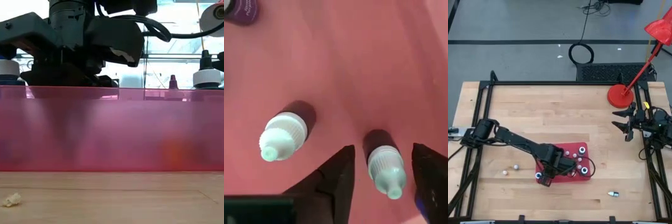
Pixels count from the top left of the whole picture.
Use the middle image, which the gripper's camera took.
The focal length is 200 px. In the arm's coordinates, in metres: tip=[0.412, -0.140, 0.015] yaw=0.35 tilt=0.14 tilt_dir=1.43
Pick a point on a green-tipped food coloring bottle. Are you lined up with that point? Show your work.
Green-tipped food coloring bottle: at (384, 168)
Where the gripper would land: (381, 149)
Offset right in the picture: about -0.002 m
Offset up in the picture: about 0.002 m
Picture right, in the arm's axes = (cos(yaw), sin(yaw)) = (cos(0.35), sin(0.35)) = (0.939, 0.343)
Picture up, in the arm's axes = (-sin(yaw), cos(yaw)) = (-0.343, 0.939)
Move = offset right * picture right + offset up * picture up = -0.002 * (0.939, 0.343) + 0.002 * (-0.343, 0.939) = (-0.003, 0.001) m
Goal = tip + move = (0.412, -0.140) + (-0.003, 0.001) = (0.409, -0.139) m
Length of the move = sqrt((-0.003)^2 + 0.001^2) = 0.003 m
Lined up (within 0.02 m)? 0.003 < 0.02, so yes
